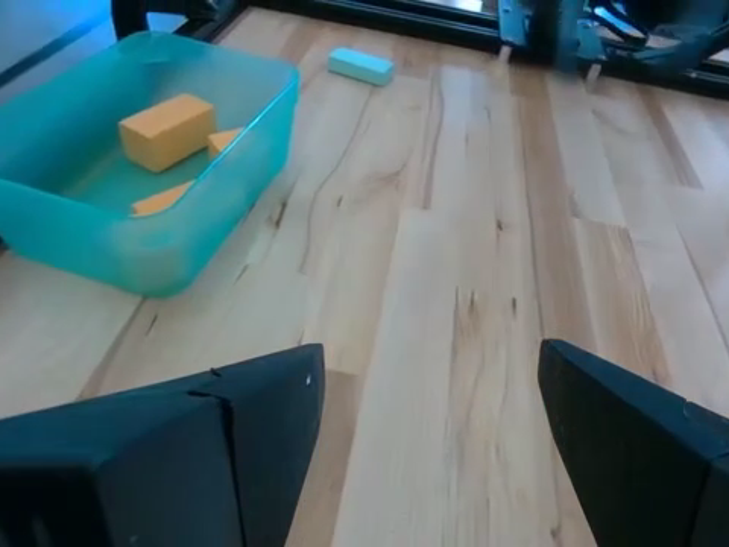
1. If someone subtracted the length of the tan block at (164, 131) from the length of the translucent glossy teal plastic bin at (34, 160) and got a positive number, did they make an error?
no
2. Should the robot plan a wider path for the tan block at (164, 131) than for the translucent glossy teal plastic bin at (34, 160)?
no
3. To centre the translucent glossy teal plastic bin at (34, 160) by trimming the frame, which side should I trim, right or left?
right
4. If you cut the picture in two and binned the half without the tan block at (164, 131), which half, left or right, did you bin?
right
